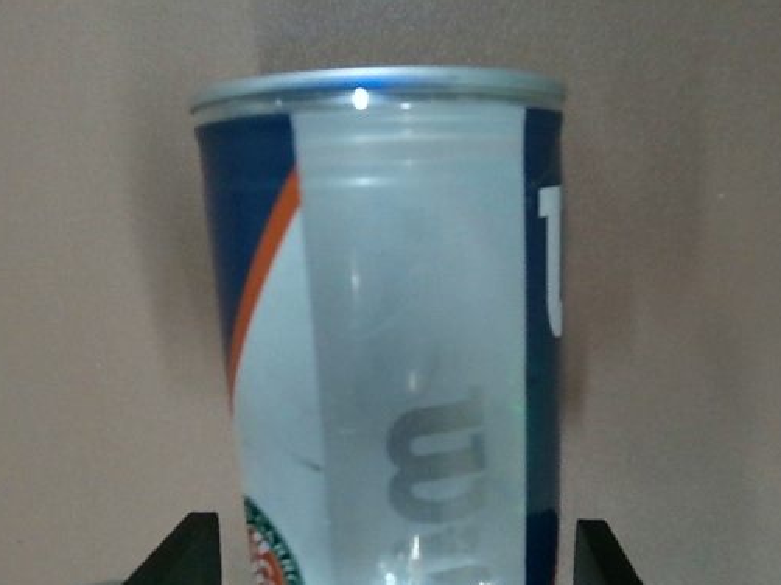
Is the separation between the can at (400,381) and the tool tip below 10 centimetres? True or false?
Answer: true
